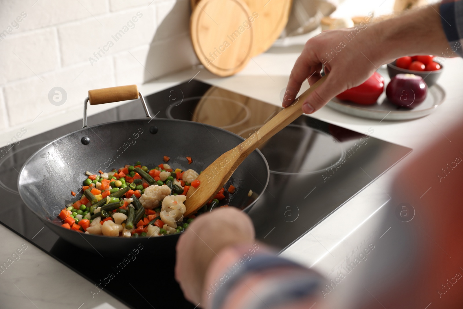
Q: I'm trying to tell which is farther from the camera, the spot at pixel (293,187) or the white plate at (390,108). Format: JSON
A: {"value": "white plate at (390,108)"}
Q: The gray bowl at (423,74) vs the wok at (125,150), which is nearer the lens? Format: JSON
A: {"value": "wok"}
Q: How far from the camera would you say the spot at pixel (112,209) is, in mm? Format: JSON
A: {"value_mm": 810}
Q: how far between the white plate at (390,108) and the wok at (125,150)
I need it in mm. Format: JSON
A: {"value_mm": 523}
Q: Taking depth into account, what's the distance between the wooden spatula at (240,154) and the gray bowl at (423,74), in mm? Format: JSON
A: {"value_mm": 546}
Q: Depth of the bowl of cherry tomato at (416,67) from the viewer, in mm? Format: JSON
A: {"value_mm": 1181}
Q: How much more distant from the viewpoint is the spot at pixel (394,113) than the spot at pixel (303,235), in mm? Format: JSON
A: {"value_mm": 294}
